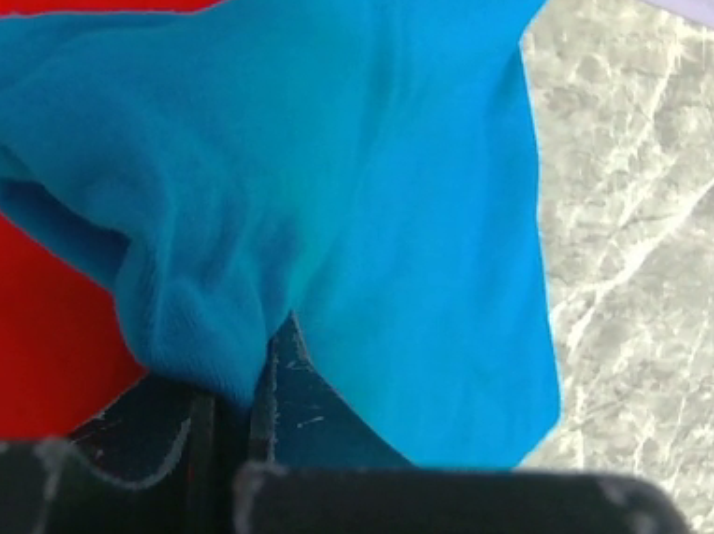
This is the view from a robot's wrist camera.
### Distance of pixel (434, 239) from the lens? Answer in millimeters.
Around 260 mm.

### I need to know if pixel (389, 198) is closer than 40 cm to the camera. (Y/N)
Y.

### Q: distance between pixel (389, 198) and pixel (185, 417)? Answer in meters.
Approximately 0.163 m.

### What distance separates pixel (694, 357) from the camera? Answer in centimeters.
38.2 cm or so.

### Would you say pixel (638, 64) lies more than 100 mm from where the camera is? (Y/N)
Y.

